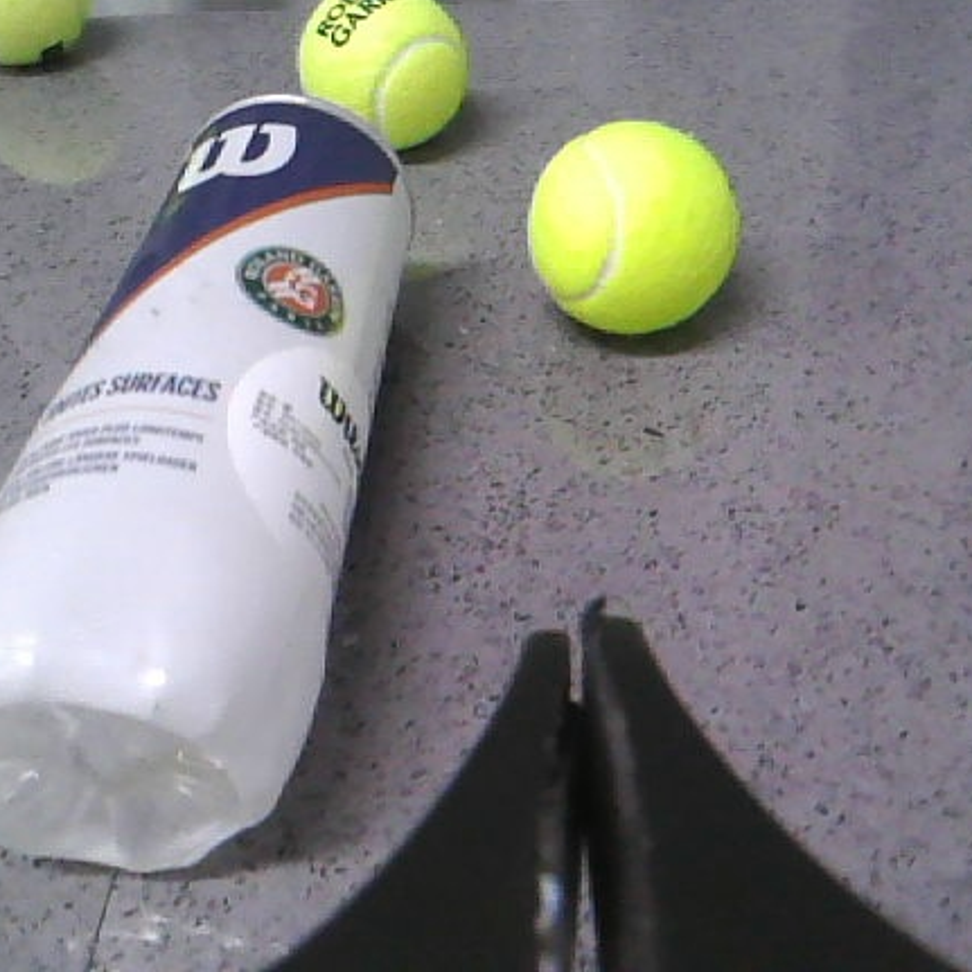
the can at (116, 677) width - 7.0 centimetres.
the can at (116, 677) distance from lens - 19.2 centimetres.
